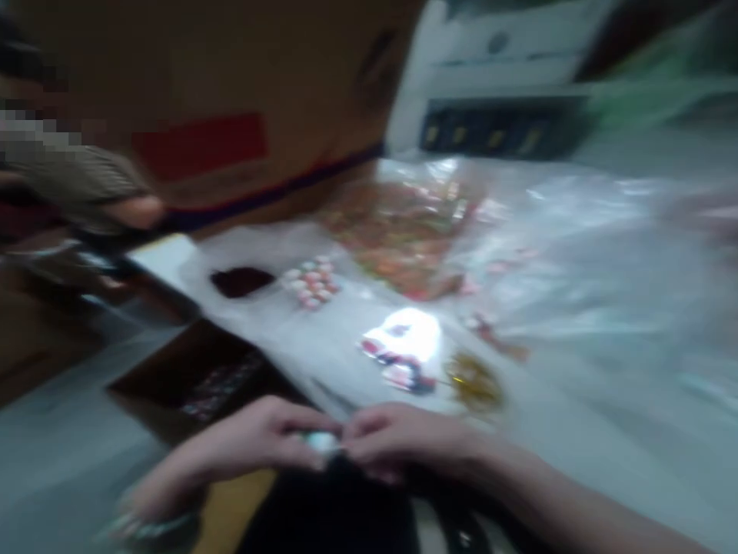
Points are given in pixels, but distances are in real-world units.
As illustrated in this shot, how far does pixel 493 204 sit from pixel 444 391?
0.50 meters

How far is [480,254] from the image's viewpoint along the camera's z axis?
0.51m

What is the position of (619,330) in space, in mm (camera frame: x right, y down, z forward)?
(232, 67, 258)

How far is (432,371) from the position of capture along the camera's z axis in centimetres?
38.5

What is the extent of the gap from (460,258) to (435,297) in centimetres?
11.4

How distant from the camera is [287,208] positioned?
0.59 meters

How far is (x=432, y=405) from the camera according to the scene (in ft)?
1.11

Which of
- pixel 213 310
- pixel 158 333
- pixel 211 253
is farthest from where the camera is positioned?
pixel 158 333

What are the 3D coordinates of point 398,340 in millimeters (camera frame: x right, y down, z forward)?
(48, 142, 421)

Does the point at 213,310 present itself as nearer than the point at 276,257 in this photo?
Yes

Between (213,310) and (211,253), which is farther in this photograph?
(211,253)

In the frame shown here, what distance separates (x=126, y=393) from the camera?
0.47m

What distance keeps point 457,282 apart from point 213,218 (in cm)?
56.6

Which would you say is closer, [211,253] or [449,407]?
[449,407]

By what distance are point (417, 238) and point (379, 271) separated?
0.20 metres

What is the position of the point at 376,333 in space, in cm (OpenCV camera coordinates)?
(1.2, 13.0, 43.1)

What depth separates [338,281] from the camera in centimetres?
52.3

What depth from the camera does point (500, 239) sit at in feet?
1.69

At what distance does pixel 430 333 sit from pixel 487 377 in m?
0.11

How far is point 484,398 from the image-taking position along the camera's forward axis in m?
0.35

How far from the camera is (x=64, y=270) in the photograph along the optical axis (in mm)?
1080

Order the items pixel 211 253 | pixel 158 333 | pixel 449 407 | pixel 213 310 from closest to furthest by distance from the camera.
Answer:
pixel 449 407, pixel 213 310, pixel 211 253, pixel 158 333

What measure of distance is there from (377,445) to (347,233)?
561 millimetres
